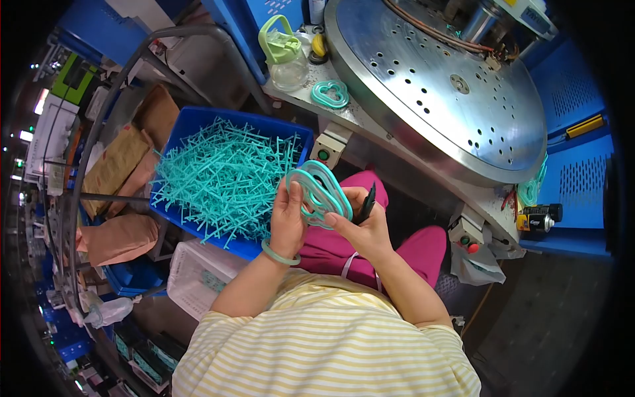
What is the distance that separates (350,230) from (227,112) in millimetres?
863

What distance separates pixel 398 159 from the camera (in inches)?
36.19

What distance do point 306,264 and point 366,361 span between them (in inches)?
11.03

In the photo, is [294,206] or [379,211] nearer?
[379,211]

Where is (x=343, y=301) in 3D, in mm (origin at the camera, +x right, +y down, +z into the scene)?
(55, 155, 297)

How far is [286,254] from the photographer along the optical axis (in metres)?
0.327

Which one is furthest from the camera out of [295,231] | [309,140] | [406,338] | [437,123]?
[309,140]

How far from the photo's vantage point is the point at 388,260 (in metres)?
0.288

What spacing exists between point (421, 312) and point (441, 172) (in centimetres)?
40.5

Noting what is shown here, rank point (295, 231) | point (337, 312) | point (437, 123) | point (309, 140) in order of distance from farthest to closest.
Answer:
point (309, 140) > point (437, 123) > point (295, 231) > point (337, 312)

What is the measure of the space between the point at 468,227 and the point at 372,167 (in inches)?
15.38

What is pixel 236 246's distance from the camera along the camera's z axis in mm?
808

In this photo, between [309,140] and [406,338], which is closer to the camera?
[406,338]

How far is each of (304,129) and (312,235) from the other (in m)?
0.399

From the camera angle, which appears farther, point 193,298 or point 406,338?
point 193,298

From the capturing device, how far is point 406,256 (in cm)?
54.0

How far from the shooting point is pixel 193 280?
40.36 inches

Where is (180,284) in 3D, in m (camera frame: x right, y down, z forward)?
(-0.734, 0.454, 0.919)

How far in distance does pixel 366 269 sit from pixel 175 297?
1036mm

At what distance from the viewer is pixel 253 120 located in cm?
85.1

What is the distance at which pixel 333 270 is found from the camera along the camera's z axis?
0.412 m

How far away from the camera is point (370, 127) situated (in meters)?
0.530

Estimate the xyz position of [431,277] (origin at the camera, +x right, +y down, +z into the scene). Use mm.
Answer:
(349, 207, 478)
